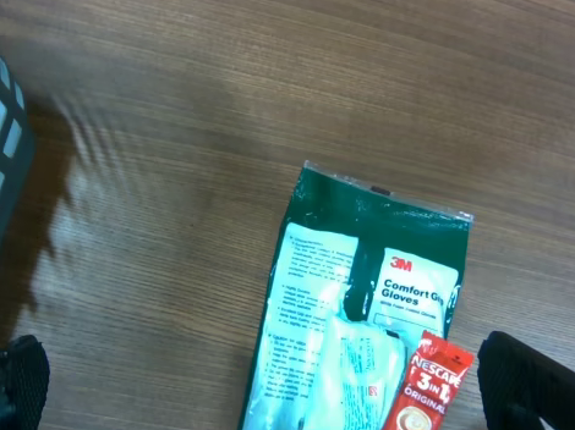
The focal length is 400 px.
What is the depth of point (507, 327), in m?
0.302
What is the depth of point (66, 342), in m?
0.256
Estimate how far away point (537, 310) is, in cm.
30.8
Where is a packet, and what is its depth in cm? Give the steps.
Location: (438, 367)
Endpoints: (403, 383), (448, 404)
Apparent span = √((448 − 403)² + (404 − 383)²) = 50 px
Physical span ≈ 2.7 cm
Depth = focal length × physical span / apparent span = 400 × 2.7 / 50 = 21.6 cm
